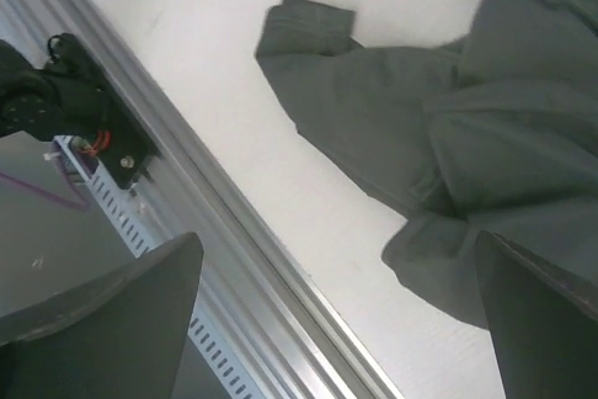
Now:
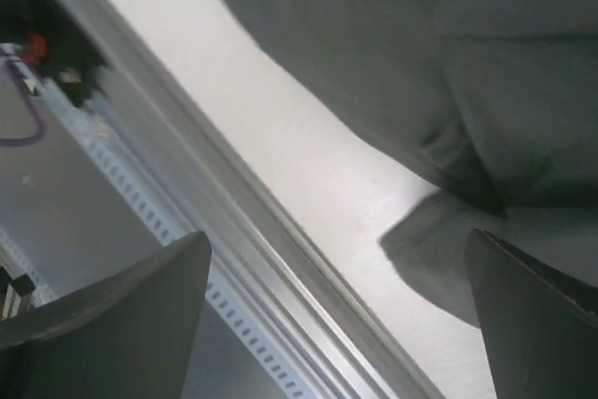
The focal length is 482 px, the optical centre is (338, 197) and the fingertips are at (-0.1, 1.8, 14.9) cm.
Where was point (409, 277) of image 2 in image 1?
[404, 275]
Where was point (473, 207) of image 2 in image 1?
[446, 217]
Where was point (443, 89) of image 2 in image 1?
[426, 149]
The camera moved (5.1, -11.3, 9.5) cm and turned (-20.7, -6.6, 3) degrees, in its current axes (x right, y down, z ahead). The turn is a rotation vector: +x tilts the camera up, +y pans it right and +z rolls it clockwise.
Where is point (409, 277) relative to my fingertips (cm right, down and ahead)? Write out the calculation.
Same point in image 1: (404, 275)
Lens distortion: small
Corrected for the turn = (404, 275) rotated by (20.7, 6.6, -3) degrees = (463, 93)
Shift in y = 93 - 277 = -184 px
Pixels from centre = 93 - 197 = -104 px
Depth = (focal length * move down - pixels from centre * move ahead) / shift = (482 * (-11.3) - (-104) * 9.5) / (-184) = (-5446.6 - (-988)) / (-184) = -4458.6 / (-184) = 24.2 cm
Right of the camera = (x - centre x) * depth / focal length = (409 - 338) * 24.2 / 482 = 3.6 cm
Down from the camera = (y - centre y) * depth / focal length = (277 - 197) * 24.2 / 482 = 4.0 cm
From the fingertips = (right, down, depth) - fingertips = (3.6, 4.0, 24.2) - (-0.1, 1.8, 14.9) = (3.7, 2.2, 9.3) cm
Between the fingers? no
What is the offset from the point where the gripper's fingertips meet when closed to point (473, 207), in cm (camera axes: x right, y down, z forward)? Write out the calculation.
Same point in image 1: (446, 217)
Lens distortion: small
Corrected for the turn = (446, 217) rotated by (20.7, 6.6, -3) degrees = (511, 27)
Shift in y = 27 - 207 = -180 px
Pixels from centre = 27 - 197 = -170 px
Depth = (focal length * move down - pixels from centre * move ahead) / shift = (482 * (-11.3) - (-170) * 9.5) / (-180) = (-5446.6 - (-1615)) / (-180) = -3831.6 / (-180) = 21.3 cm
Right of the camera = (x - centre x) * depth / focal length = (473 - 338) * 21.3 / 482 = 6.0 cm
Down from the camera = (y - centre y) * depth / focal length = (207 - 197) * 21.3 / 482 = 0.4 cm
From the fingertips = (right, down, depth) - fingertips = (6.0, 0.4, 21.3) - (-0.1, 1.8, 14.9) = (6.1, -1.4, 6.4) cm
Between the fingers? no
